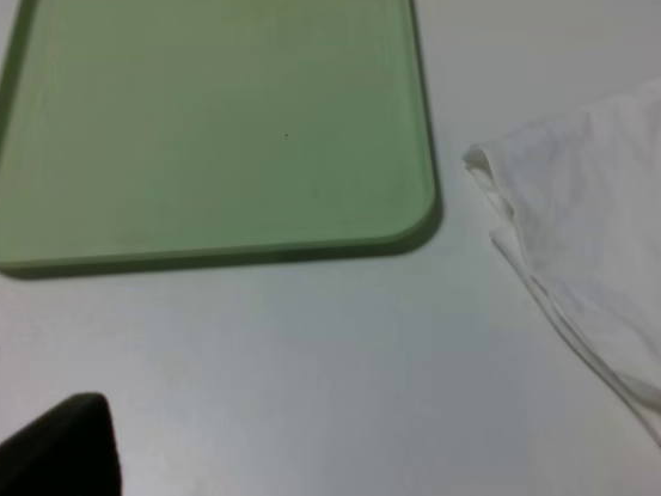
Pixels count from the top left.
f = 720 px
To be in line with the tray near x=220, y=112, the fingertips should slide 0.102 m to the left.
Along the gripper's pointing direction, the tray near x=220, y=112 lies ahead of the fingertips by 0.354 m.
